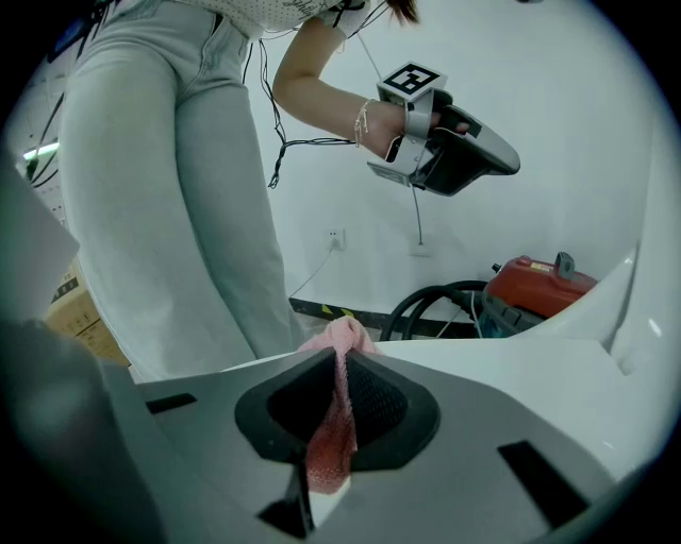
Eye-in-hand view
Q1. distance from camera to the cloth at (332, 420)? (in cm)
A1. Estimated at 9.0 cm.

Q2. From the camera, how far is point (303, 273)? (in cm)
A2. Roughly 78.7 cm.

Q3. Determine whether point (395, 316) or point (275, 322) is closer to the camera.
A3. Looks like point (275, 322).

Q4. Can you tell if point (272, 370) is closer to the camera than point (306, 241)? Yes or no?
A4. yes

